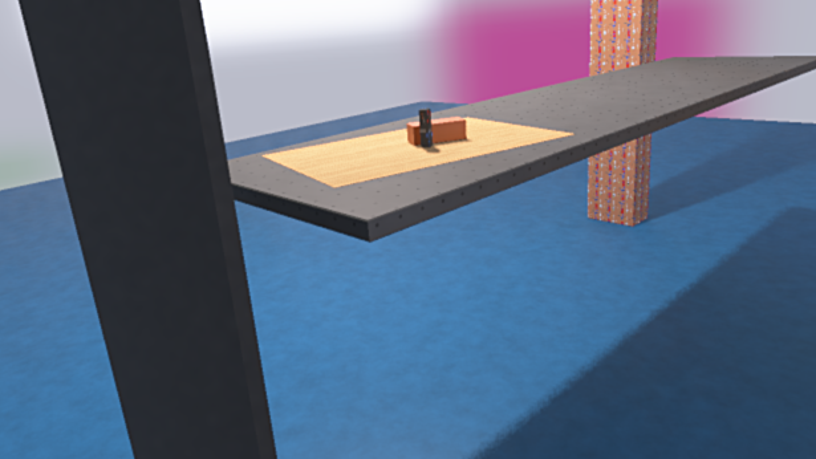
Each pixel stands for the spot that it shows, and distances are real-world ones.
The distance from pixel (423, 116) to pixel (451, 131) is 3.2 inches.
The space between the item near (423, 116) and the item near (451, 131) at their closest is 0.4 inches.
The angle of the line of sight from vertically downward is 71°.
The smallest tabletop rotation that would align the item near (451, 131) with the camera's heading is 74°.
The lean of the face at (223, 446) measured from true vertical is 0°.
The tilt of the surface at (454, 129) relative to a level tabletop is 89°.
